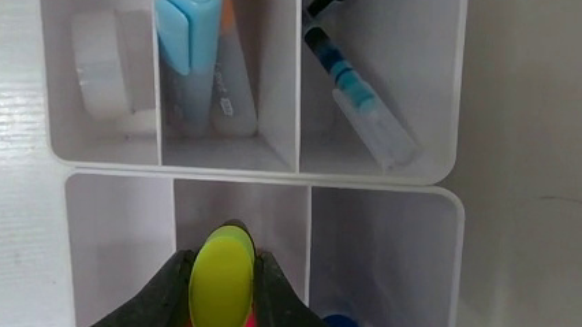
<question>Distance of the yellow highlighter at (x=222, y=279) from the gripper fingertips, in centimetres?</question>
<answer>0.6</answer>
